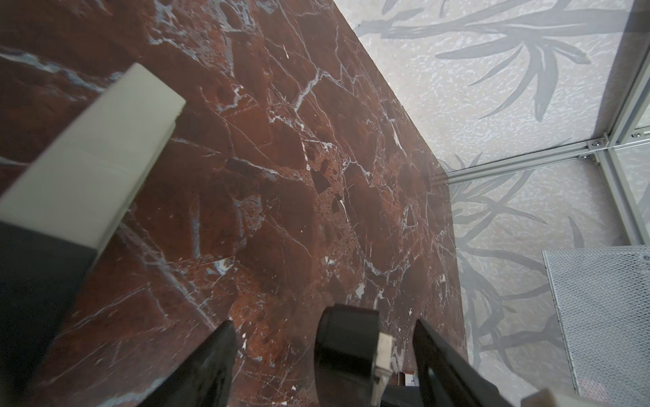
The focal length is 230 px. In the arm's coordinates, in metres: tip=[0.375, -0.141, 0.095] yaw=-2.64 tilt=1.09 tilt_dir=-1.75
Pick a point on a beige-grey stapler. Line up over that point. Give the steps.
Beige-grey stapler: at (88, 158)
Where the gripper would land: (219, 315)
Offset right in the picture ~ -0.077 m
Offset up in the picture ~ 0.057 m
Picture right, in the arm's axes = (cos(yaw), sin(yaw)) = (cos(-2.64), sin(-2.64)) = (-0.877, -0.481)
Picture up, in the arm's axes = (-sin(yaw), cos(yaw)) = (0.481, -0.877)
Move = offset right * picture right + offset up * picture up = -0.077 * (-0.877, -0.481) + 0.057 * (0.481, -0.877) = (0.095, -0.013) m
Target = tip + move = (0.375, -0.141) + (0.095, -0.013) = (0.470, -0.154) m
Length of the move = sqrt(0.095**2 + (-0.013)**2) = 0.096 m
Lined up before the move (within 0.02 m)? 0.096 >= 0.02, so no
